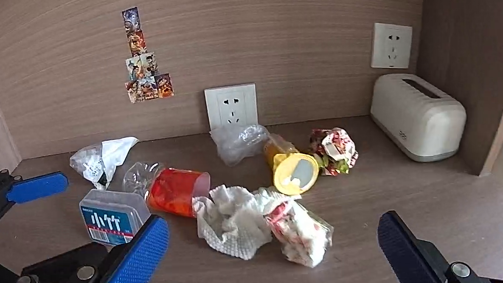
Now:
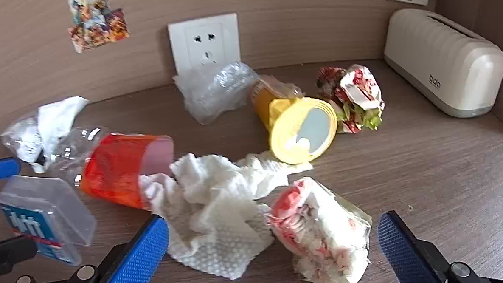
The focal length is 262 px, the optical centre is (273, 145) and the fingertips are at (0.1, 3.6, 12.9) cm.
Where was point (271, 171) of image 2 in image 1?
[273, 198]
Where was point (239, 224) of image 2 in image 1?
[252, 227]
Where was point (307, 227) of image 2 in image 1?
[289, 226]
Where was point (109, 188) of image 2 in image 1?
[169, 202]
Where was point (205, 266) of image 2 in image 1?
[229, 251]
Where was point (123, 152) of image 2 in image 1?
[179, 181]
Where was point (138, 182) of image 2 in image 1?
[191, 200]
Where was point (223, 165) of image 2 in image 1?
[243, 193]
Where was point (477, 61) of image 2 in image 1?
[433, 118]
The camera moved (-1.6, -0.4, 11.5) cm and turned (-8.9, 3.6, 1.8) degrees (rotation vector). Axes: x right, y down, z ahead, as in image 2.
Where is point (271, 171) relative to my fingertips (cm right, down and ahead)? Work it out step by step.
In image 1: (273, 198)
Lens distortion: too large to triangulate
Depth: about 19.0 cm
Right of the camera = (x - centre x) * depth / focal length = (271 - 273) * 19.0 / 262 = -0.1 cm
Down from the camera = (y - centre y) * depth / focal length = (171 - 145) * 19.0 / 262 = 1.9 cm
Offset = (right, down, depth) - fingertips = (-0.1, 1.9, 19.0) - (0.1, 3.6, 12.9) = (-0.2, -1.7, 6.1) cm
Between the fingers? no
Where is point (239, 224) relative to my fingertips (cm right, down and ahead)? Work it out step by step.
In image 1: (252, 227)
Lens distortion: too large to triangulate
Depth: about 14.6 cm
Right of the camera: about -2.0 cm
Down from the camera: about 4.6 cm
Offset = (right, down, depth) - fingertips = (-2.0, 4.6, 14.6) - (0.1, 3.6, 12.9) = (-2.1, 1.0, 1.7) cm
Between the fingers? maybe
